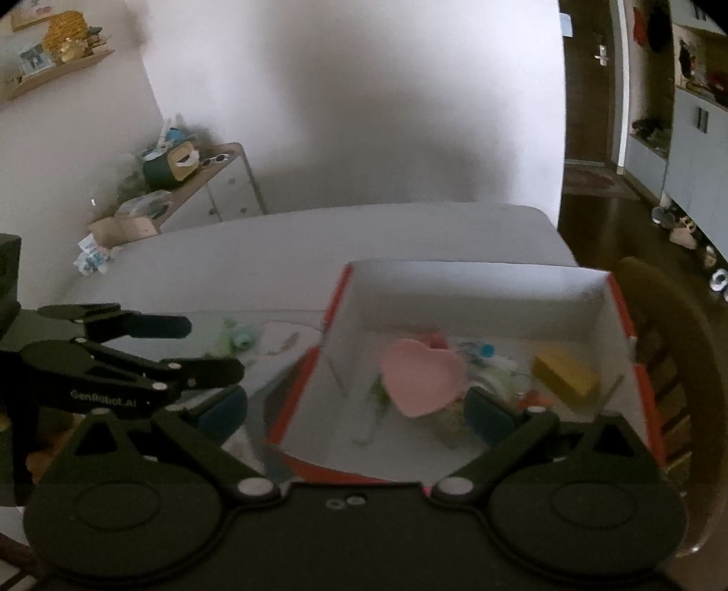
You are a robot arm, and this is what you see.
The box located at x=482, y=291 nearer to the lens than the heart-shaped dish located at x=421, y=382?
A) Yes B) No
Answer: B) No
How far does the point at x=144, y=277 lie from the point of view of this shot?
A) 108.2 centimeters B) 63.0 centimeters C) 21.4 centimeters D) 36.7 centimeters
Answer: B) 63.0 centimeters
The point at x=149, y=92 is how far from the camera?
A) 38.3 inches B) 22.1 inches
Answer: A) 38.3 inches
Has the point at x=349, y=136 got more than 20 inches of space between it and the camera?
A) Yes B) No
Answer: A) Yes
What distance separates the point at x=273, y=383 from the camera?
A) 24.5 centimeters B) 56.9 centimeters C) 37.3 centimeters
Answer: C) 37.3 centimeters
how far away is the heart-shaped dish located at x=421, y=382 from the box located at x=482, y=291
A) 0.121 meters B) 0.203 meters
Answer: A) 0.121 meters
